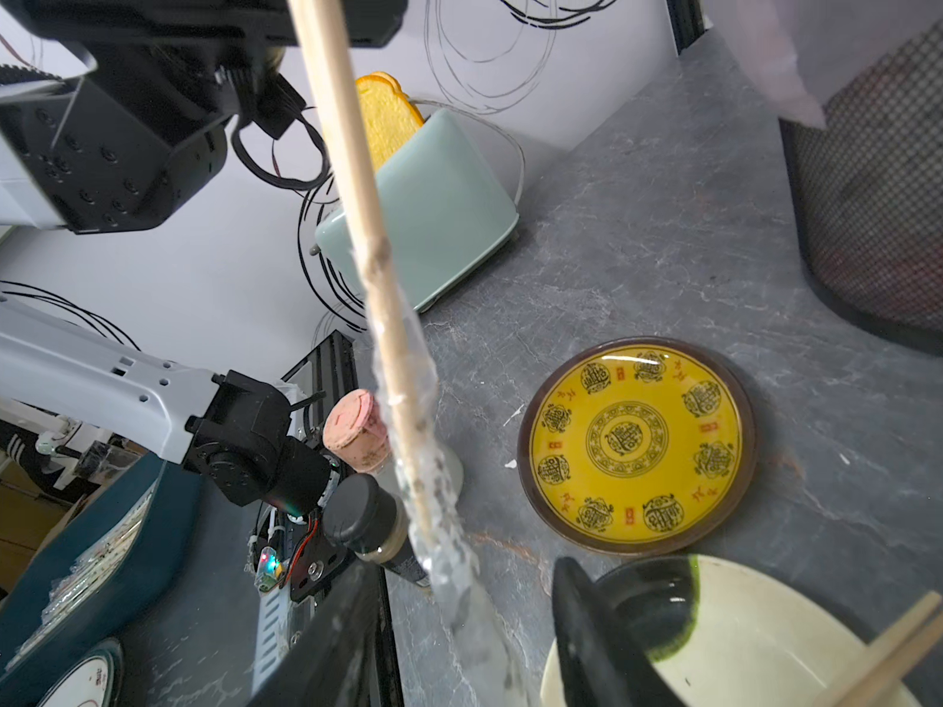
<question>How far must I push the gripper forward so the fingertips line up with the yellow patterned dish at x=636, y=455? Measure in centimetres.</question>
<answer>14.4 cm.</answer>
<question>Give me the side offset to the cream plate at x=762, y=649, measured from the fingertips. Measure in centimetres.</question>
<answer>13.4 cm right.</answer>
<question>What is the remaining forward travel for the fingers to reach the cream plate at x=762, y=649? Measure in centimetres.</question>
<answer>4.1 cm.</answer>
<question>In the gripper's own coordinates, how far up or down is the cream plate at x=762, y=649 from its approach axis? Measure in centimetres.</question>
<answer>10.2 cm down.</answer>
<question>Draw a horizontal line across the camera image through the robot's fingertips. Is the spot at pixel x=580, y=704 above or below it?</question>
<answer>Below.</answer>
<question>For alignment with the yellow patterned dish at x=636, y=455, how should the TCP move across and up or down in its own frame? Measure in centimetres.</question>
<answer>11.3 cm right / 8.5 cm down.</answer>
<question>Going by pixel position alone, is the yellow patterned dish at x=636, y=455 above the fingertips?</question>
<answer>Yes.</answer>
